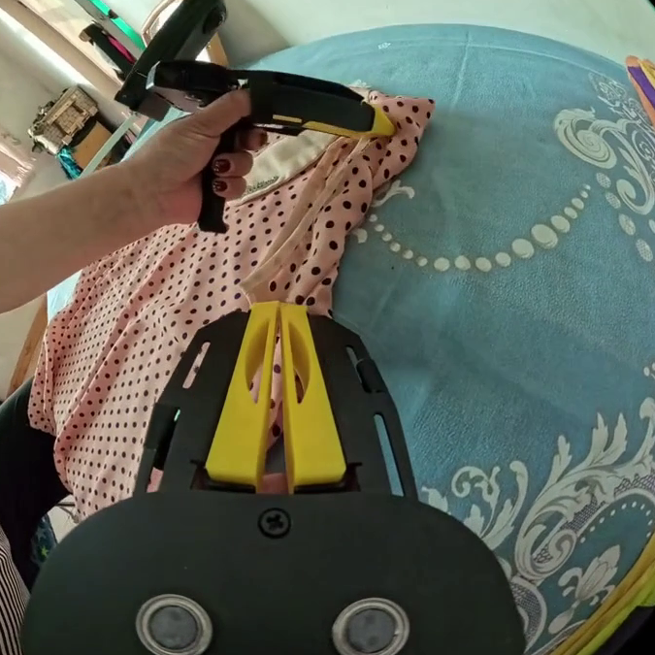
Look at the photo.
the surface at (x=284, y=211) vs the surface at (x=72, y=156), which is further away The surface at (x=72, y=156).
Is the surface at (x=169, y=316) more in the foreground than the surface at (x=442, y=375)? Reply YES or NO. NO.
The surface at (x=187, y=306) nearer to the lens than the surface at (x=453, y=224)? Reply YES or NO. NO.
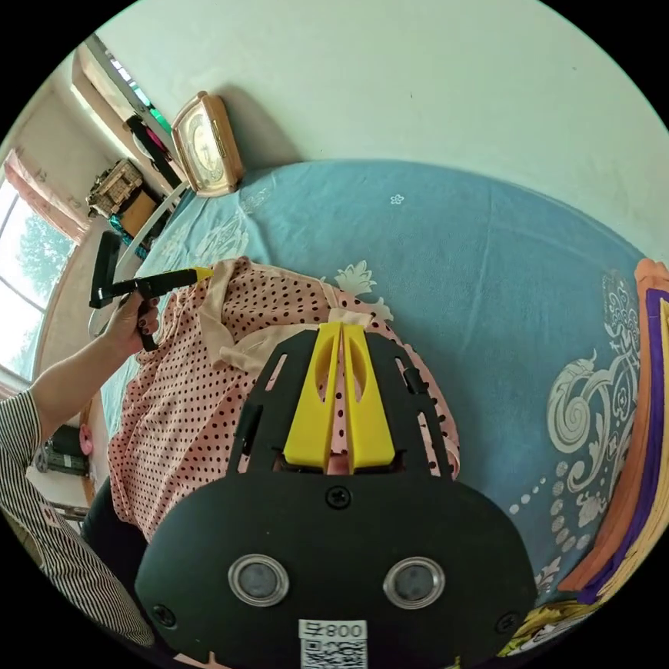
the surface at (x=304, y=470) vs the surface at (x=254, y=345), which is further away The surface at (x=254, y=345).
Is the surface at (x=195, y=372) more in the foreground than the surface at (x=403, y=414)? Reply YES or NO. NO.
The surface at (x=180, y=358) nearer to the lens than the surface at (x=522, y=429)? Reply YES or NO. NO.
